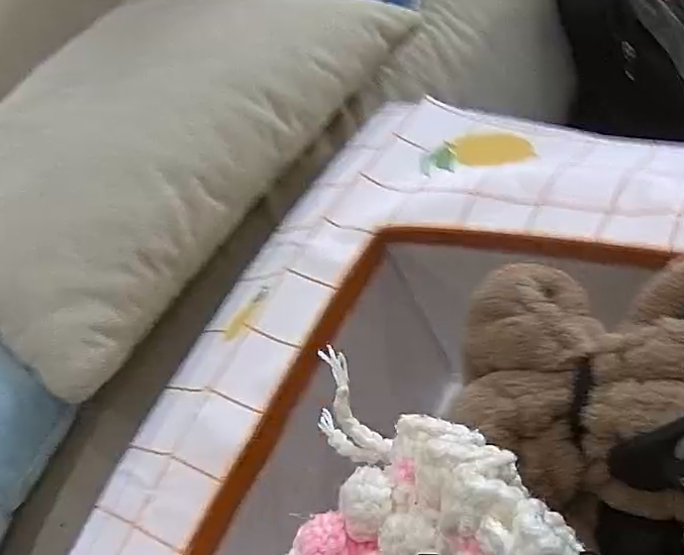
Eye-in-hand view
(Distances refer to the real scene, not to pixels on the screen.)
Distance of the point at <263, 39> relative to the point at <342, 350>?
38.6cm
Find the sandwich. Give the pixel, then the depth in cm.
Not in view
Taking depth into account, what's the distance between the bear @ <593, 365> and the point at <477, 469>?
8.3cm
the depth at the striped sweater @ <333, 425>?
Not in this picture
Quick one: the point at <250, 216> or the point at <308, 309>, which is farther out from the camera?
The point at <250, 216>
